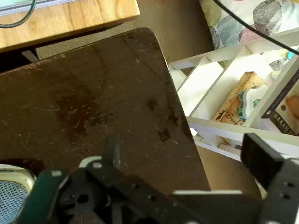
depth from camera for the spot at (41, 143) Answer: ~404 mm
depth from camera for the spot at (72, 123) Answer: ~419 mm
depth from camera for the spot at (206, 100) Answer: ~774 mm
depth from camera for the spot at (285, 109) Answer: ~536 mm
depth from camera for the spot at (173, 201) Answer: ~81 mm
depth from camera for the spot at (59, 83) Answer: ~408 mm
